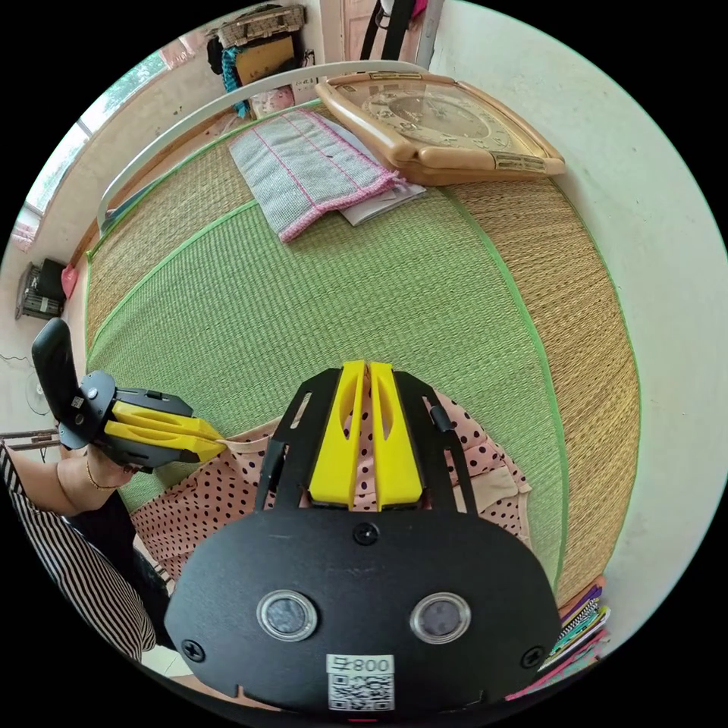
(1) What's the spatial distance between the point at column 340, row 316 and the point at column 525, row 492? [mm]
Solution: 299 millimeters
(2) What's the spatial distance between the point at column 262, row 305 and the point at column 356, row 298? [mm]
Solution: 100 millimeters
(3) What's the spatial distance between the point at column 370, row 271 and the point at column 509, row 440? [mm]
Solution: 238 millimeters
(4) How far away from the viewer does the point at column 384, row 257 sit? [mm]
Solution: 203 millimeters
